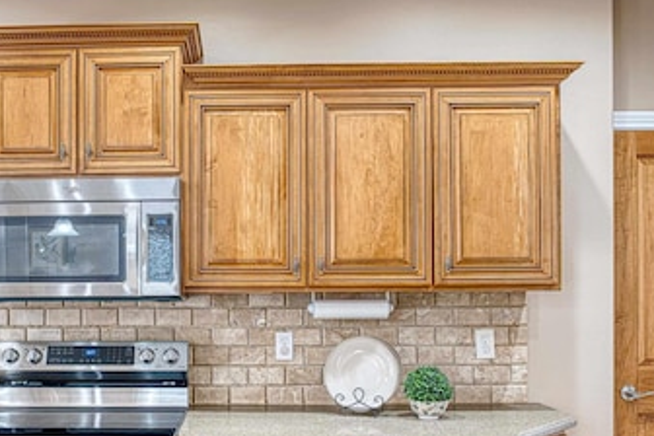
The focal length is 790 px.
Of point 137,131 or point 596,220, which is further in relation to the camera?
point 596,220

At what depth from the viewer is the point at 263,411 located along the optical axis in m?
3.03

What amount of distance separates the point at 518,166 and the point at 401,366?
0.91 m

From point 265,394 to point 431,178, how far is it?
1074 millimetres

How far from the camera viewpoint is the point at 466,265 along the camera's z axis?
2975 mm

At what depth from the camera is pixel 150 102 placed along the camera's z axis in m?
2.87

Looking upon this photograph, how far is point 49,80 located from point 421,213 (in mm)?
1448

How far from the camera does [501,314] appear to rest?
3316 millimetres

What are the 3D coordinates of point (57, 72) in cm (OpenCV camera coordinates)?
(-99, -54, 285)

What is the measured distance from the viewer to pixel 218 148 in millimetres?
2908

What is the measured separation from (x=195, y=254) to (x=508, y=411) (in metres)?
1.35

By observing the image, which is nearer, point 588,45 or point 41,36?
point 41,36

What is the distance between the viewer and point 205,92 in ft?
9.57

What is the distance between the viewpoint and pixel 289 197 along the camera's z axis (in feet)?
9.59

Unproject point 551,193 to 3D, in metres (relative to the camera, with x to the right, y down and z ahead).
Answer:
(0.80, -0.08, 3.02)

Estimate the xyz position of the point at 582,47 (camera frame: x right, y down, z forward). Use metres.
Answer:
(1.01, -0.67, 3.42)

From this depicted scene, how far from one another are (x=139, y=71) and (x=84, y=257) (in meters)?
0.71

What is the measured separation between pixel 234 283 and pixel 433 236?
75 cm

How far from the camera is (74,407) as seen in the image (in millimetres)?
2969

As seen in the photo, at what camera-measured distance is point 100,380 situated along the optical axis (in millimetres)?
3001
